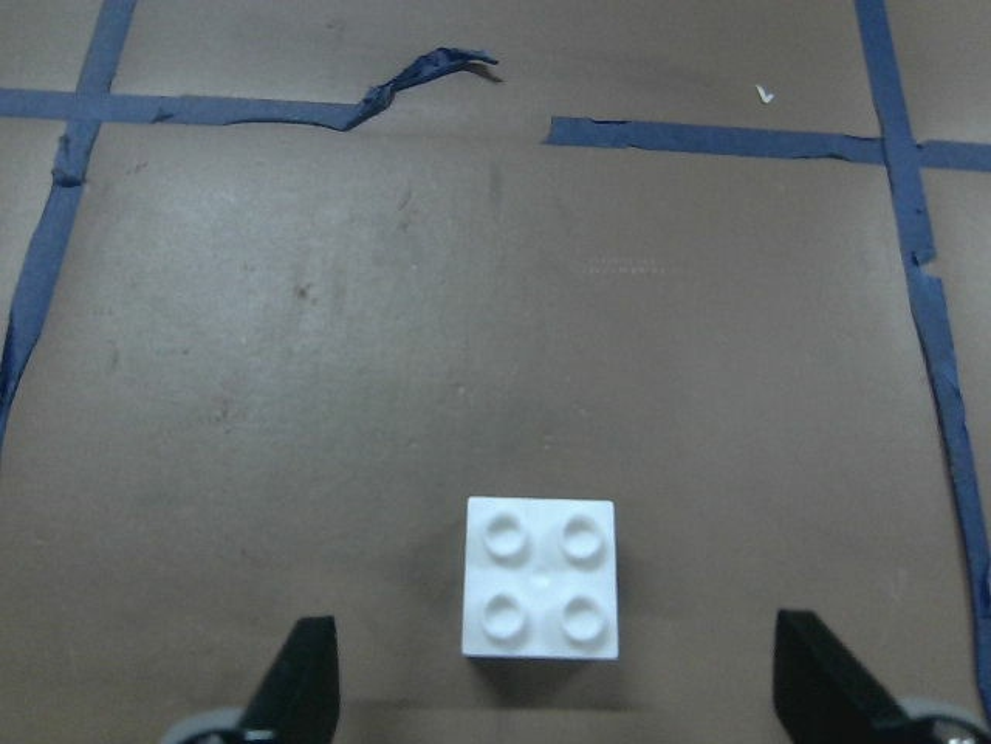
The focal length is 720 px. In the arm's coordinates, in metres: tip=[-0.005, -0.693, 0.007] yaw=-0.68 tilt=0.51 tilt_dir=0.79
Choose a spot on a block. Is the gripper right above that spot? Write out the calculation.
Block: pixel (538, 554)
Where the gripper would land: (551, 631)
Error right in the image ≈ -0.004 m
Error up in the image ≈ 0.015 m
Image right, in the arm's axes = (cos(yaw), sin(yaw)) = (cos(-0.68), sin(-0.68)) = (0.778, -0.629)
Image up, in the arm's axes = (-sin(yaw), cos(yaw)) = (0.629, 0.778)
Move = error right · image right + error up · image up = -0.004 · (0.778, -0.629) + 0.015 · (0.629, 0.778) = (0.006, 0.014) m
Target = tip + move = (-0.005, -0.693) + (0.006, 0.014) = (0.001, -0.679) m
Distance to move = √(0.006² + 0.014²) = 0.015 m
Lined up (within 0.02 m)? 0.015 < 0.02, so yes
